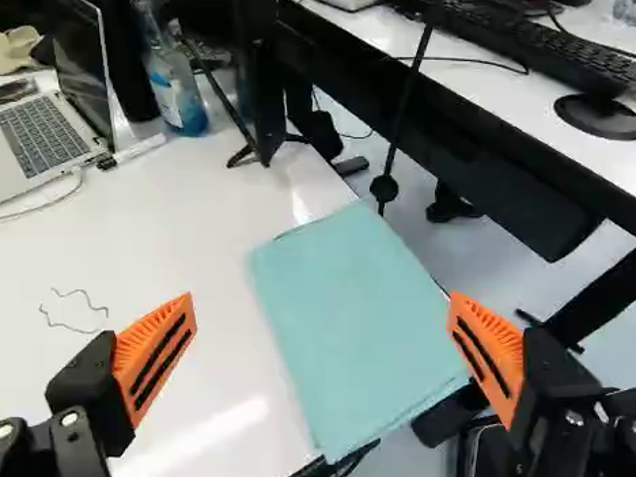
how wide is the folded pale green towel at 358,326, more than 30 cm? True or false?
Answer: False.
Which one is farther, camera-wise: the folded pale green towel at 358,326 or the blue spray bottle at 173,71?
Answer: Between the folded pale green towel at 358,326 and the blue spray bottle at 173,71, the one lying at greater depth is the blue spray bottle.
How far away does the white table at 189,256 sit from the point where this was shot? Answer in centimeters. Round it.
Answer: The z-distance from the camera to the white table at 189,256 is 42 cm.
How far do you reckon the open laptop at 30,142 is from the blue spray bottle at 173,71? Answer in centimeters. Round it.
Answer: The estimated distance from the blue spray bottle at 173,71 to the open laptop at 30,142 is 30 cm.
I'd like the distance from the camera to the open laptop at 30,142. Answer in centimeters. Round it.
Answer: The depth of the open laptop at 30,142 is 57 cm.
